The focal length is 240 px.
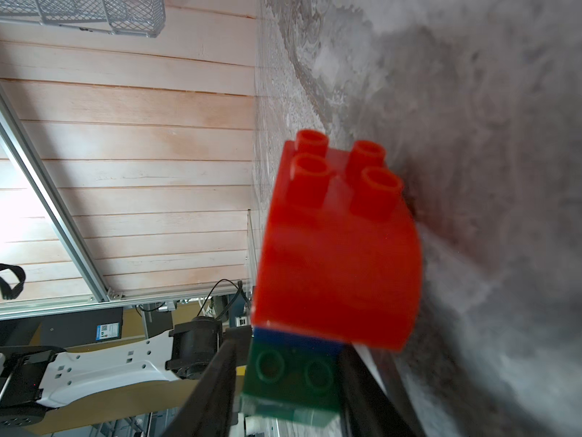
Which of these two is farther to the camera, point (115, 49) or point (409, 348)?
point (115, 49)

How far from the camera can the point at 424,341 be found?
68 millimetres

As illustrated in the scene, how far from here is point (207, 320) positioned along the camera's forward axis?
0.41 m

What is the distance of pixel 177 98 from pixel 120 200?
26.6 centimetres

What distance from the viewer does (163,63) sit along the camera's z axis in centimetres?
41.1

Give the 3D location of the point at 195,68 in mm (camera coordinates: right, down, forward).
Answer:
(-169, -245, 424)

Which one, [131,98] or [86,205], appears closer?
[131,98]

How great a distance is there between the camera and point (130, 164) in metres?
0.51

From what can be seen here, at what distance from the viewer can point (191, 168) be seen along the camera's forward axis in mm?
539

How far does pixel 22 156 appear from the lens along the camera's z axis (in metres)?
0.43

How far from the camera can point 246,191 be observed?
1.998 ft

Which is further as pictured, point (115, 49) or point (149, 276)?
point (149, 276)

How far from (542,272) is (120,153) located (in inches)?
23.84

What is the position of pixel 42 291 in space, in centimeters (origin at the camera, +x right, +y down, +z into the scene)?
(-67.9, 18.5, 65.8)

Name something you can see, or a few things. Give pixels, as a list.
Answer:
- dark green brick (293, 377)

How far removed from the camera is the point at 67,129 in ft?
1.46

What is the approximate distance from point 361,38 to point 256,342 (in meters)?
0.11

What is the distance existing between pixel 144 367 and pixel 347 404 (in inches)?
15.94
